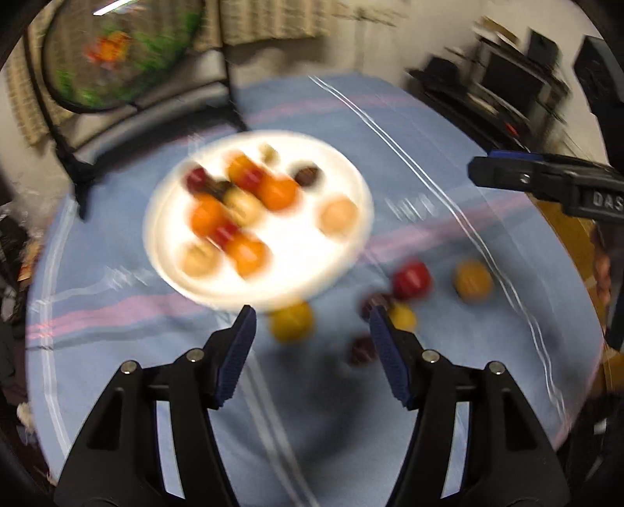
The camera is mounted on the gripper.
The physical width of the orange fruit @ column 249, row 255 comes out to 32 millimetres.
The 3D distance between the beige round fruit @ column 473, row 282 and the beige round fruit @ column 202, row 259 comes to 269 millimetres.
